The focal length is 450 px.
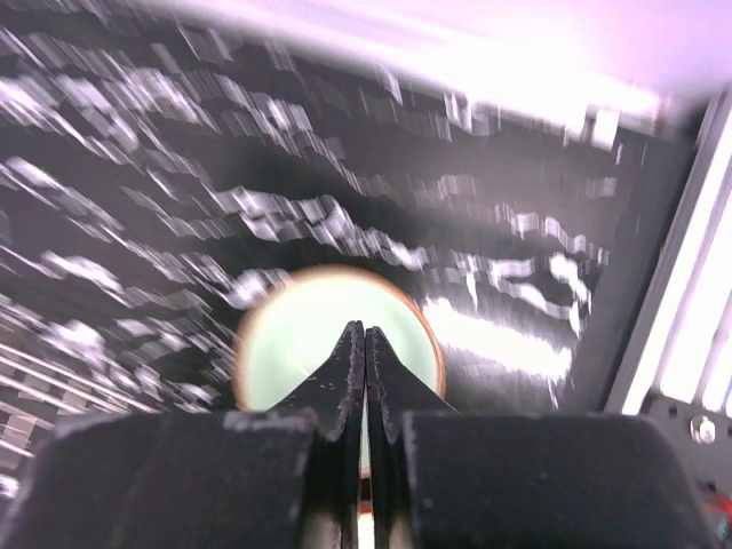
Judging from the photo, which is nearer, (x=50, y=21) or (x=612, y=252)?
(x=612, y=252)

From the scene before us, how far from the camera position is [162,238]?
33.1 cm

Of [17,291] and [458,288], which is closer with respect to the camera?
[458,288]

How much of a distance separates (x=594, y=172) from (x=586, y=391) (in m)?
0.157

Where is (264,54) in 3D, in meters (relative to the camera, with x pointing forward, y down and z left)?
(0.324, -0.164, 0.077)

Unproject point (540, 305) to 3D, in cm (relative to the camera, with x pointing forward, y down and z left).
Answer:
(31.3, 1.9, -11.9)

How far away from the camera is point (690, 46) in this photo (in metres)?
0.281

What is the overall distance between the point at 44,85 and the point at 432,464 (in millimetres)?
427

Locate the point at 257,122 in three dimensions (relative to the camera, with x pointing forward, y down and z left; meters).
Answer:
(0.325, -0.114, 0.082)

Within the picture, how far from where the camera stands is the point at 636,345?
317 millimetres

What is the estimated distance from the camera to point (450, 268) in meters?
0.317

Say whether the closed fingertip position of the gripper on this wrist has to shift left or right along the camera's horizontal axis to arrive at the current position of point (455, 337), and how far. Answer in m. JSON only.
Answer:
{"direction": "right", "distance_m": 0.062}

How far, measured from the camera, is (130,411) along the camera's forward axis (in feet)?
1.096

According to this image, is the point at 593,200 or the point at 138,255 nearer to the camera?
the point at 593,200

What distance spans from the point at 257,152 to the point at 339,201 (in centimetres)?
7.0

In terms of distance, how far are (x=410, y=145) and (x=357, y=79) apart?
0.201 ft

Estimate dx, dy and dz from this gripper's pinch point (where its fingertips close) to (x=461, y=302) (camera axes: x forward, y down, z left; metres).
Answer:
(0.167, -0.003, -0.066)

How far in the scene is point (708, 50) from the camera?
0.918 feet

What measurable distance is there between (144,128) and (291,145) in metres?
0.112

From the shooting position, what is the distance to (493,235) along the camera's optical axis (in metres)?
0.314

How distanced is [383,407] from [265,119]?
11.44 inches

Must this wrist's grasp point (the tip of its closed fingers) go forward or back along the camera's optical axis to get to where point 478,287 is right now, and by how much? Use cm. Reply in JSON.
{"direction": "forward", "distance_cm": 16.6}

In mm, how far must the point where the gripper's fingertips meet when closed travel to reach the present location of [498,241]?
194

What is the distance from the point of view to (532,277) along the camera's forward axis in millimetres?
313

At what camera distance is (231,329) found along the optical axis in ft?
1.077
